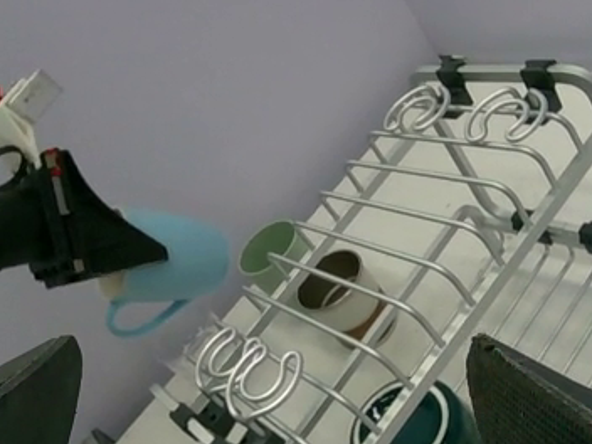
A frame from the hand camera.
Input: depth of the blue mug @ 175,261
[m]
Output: Around 0.530 meters.
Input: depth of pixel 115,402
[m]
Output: Around 0.854 meters.
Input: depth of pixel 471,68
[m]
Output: Around 0.454 meters.
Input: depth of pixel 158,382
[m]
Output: Around 0.879 meters.
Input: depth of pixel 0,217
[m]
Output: Around 0.447 meters.
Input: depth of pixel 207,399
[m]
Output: Around 0.395 meters.
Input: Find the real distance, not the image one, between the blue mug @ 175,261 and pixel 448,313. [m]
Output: Around 0.282 meters.
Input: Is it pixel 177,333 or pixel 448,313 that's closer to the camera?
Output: Pixel 448,313.
